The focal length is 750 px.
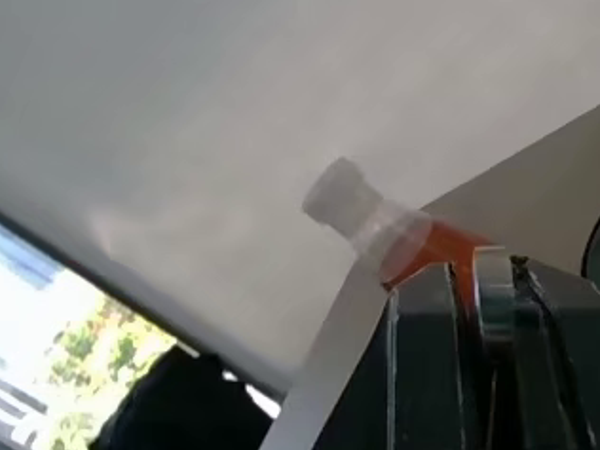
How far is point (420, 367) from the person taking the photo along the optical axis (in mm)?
69

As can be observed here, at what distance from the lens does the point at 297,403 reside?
2.858 ft

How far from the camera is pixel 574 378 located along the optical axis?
0.064 m

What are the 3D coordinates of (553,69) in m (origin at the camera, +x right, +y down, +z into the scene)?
(0.317, -0.196, 0.903)

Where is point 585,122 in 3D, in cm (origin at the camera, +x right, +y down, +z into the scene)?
(27.0, -9.8, 68.0)

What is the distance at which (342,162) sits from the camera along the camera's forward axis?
641 mm

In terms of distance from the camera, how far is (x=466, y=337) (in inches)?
2.99

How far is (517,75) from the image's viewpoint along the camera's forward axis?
3.068 ft

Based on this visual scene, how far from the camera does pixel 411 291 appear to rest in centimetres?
8.4

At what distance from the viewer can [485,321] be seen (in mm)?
74

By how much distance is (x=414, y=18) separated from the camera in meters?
0.955
